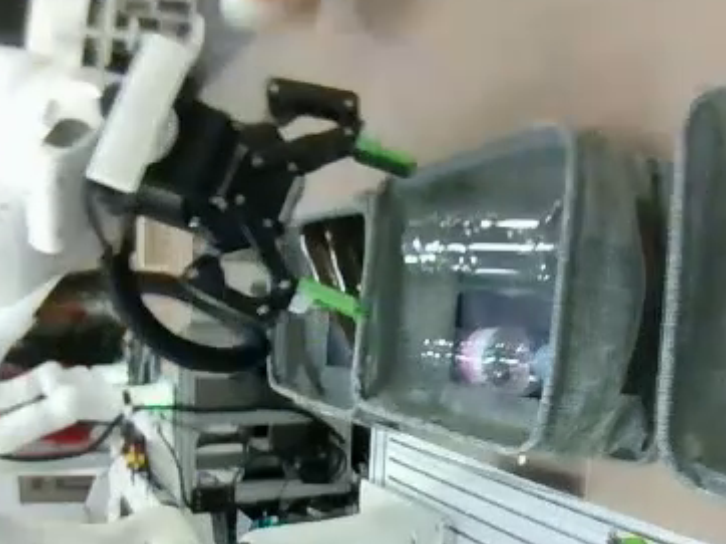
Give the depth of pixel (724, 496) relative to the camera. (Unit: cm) Approx. 32.8 centimetres.
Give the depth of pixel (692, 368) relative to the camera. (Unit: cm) Approx. 38.5 centimetres.
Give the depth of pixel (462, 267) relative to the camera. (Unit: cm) Approx. 68.3 centimetres.
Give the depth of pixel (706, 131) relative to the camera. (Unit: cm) Approx. 37.8 centimetres.
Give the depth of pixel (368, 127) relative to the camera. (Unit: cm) Approx. 88.8 centimetres.
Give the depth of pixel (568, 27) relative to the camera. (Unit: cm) Approx. 58.4 centimetres.
